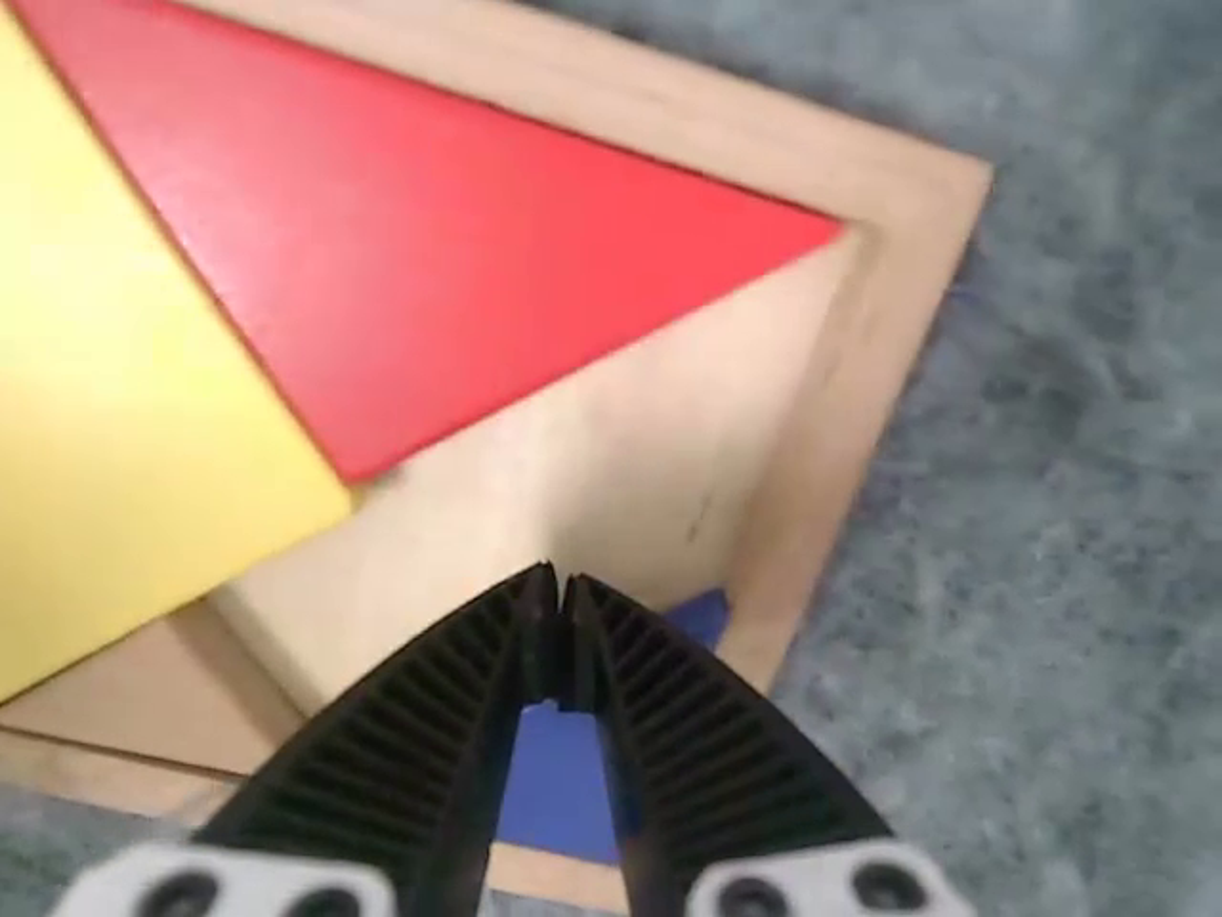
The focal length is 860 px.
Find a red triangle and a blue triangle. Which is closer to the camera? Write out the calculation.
Red triangle: at (422, 253), depth ≈ 10.0 cm
Blue triangle: at (554, 810), depth ≈ 13.0 cm
Compare the depths: 10.0 < 13.0
Answer: red triangle
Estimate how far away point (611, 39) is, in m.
0.093
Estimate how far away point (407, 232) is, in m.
0.099
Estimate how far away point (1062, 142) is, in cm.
10.5
